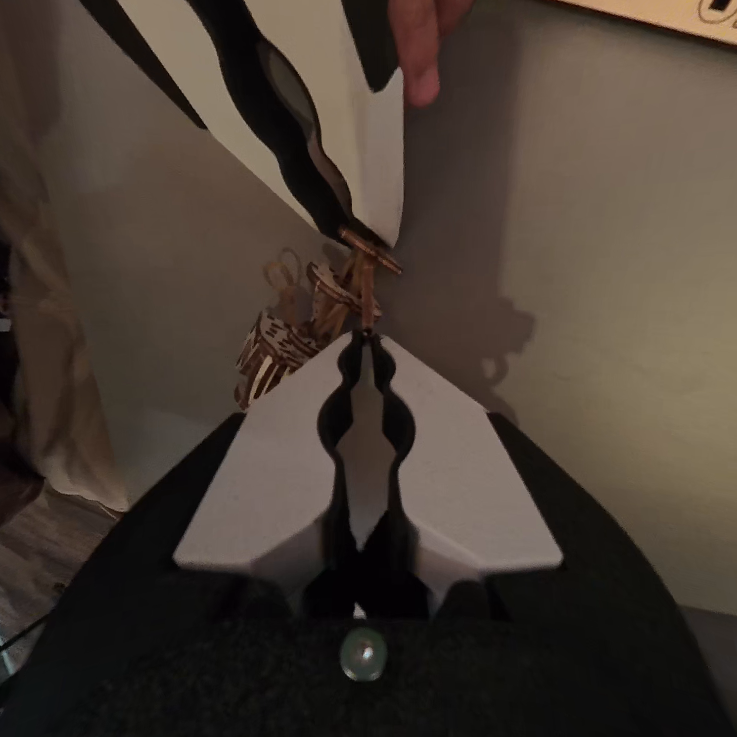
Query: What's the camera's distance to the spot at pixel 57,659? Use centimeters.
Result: 5.2
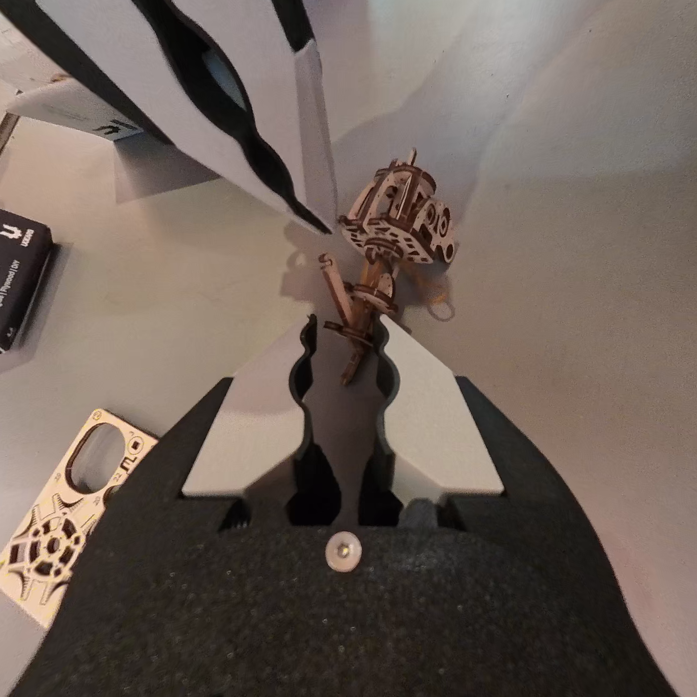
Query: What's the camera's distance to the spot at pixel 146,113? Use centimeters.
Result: 9.8
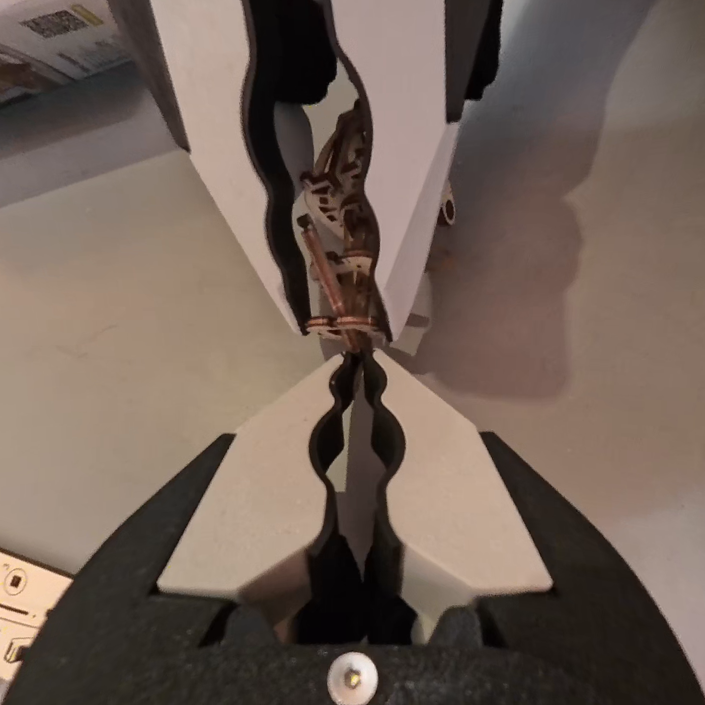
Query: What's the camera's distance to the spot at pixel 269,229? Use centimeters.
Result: 12.7
